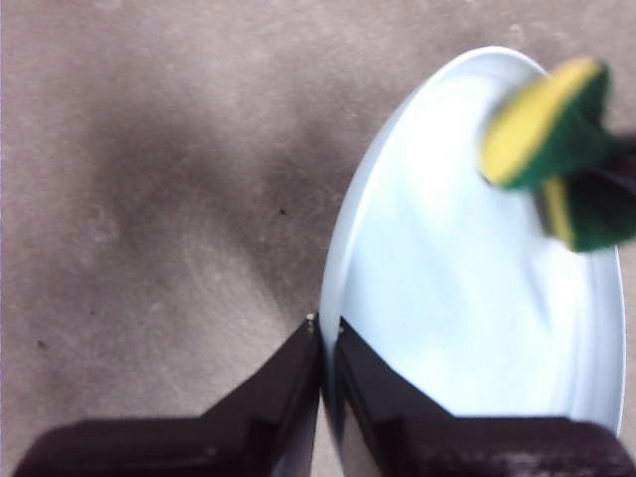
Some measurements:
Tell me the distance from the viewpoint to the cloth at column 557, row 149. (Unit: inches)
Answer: 7.5
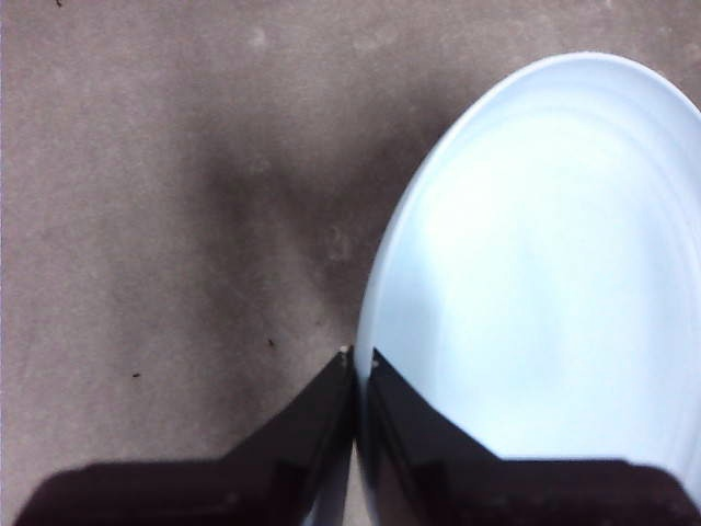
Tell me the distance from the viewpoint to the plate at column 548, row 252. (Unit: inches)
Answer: 7.4
